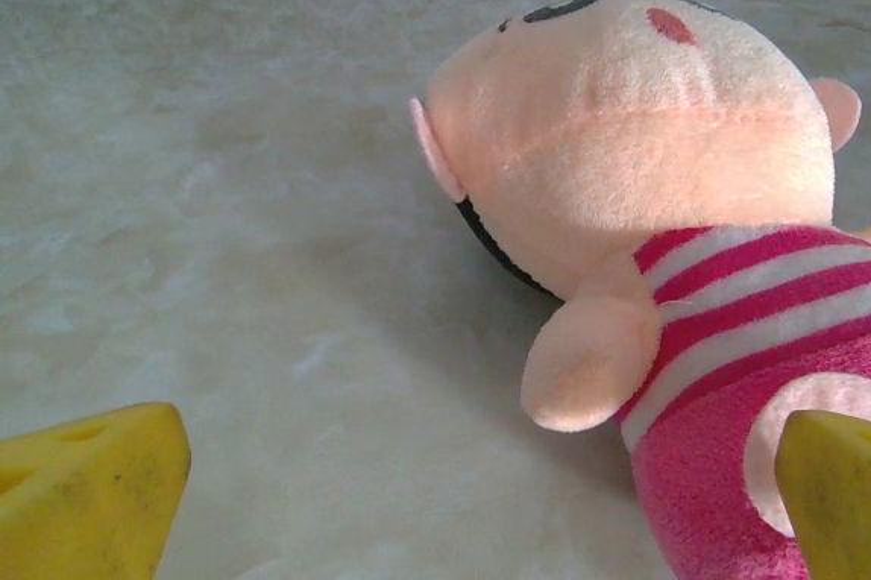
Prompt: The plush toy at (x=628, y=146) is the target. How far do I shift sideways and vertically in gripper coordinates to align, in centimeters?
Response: right: 3.3, up: 2.8

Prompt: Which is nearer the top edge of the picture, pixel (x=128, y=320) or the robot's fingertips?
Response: pixel (x=128, y=320)

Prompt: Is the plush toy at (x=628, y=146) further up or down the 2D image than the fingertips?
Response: up

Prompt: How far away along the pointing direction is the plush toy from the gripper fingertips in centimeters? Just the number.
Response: 5.9

